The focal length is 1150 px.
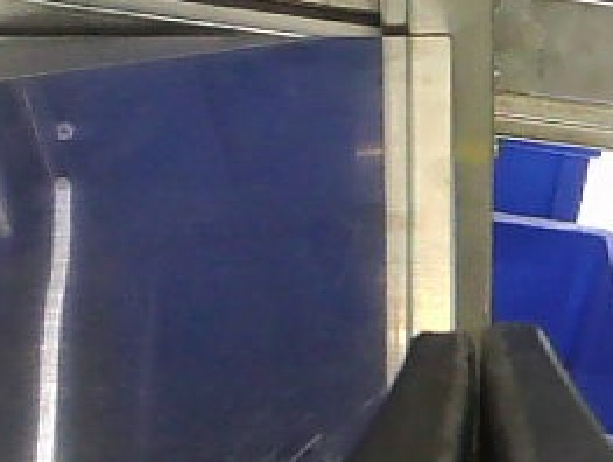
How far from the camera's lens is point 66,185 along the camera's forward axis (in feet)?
1.64

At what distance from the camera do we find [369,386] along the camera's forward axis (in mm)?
373

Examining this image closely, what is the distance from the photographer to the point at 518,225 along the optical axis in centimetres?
129.3

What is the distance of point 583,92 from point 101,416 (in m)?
0.44

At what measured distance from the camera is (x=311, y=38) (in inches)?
25.68

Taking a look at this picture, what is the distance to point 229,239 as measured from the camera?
456mm

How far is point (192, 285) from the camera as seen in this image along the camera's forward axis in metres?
0.43

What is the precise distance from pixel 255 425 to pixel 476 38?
347mm

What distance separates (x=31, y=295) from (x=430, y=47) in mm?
287

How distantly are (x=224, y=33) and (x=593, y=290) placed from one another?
66.5cm

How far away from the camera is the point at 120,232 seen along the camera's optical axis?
1.522ft

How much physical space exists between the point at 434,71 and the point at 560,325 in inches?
28.00

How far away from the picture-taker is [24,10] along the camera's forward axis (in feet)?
2.20

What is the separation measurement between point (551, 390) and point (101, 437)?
274mm

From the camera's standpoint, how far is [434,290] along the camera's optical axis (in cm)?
42.2

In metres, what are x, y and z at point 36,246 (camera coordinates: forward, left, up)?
(0.457, 0.100, -0.005)

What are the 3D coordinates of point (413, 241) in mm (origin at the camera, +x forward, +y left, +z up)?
(451, -42, -4)

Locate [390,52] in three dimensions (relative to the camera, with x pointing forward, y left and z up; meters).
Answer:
(0.624, -0.045, 0.097)
